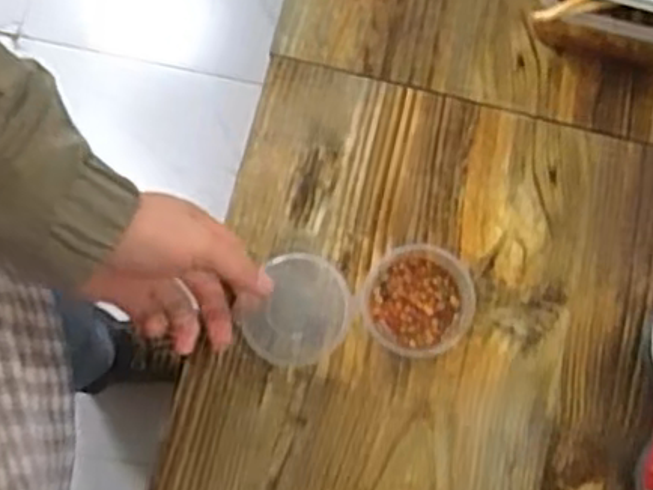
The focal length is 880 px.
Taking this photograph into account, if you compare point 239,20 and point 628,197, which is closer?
point 628,197

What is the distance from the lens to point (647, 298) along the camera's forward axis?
0.62 metres

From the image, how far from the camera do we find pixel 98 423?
1.30 meters

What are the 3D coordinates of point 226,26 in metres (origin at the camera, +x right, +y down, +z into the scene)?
(-0.177, -0.392, 1.561)

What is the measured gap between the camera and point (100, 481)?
4.224 feet

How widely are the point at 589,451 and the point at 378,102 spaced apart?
0.29m

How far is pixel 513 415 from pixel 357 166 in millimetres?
209

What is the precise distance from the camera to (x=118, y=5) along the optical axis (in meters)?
1.59

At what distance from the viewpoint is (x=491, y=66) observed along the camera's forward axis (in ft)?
2.16

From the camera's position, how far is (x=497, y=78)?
25.84 inches

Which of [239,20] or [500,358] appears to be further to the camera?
[239,20]

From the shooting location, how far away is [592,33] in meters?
0.61

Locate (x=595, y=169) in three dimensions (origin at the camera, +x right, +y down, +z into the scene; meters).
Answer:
(0.201, -0.057, 0.639)

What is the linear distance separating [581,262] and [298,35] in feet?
0.89

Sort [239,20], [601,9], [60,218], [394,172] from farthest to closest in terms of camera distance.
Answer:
[239,20]
[394,172]
[601,9]
[60,218]

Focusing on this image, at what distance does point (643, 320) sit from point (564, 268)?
0.07m

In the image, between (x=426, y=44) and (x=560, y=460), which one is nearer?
(x=560, y=460)

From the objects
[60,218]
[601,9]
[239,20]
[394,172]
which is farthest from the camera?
[239,20]

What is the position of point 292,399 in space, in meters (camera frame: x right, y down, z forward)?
(-0.022, 0.105, 0.615)

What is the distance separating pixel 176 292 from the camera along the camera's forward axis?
1.936 feet

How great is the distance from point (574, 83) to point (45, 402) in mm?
437

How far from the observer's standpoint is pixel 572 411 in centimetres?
60.7

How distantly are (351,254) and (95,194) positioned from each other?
7.96 inches
